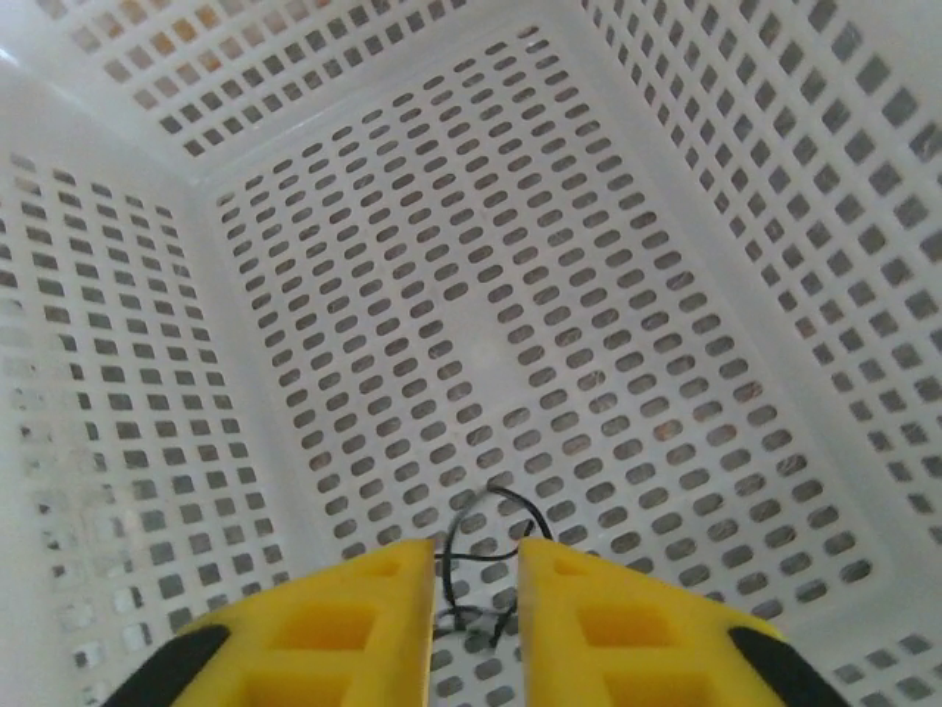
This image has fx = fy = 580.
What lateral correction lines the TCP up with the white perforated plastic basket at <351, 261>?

Left: 54 millimeters

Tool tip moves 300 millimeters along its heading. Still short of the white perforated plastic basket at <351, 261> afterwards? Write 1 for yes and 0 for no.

0

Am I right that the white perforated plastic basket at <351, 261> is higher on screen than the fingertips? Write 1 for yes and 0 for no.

1

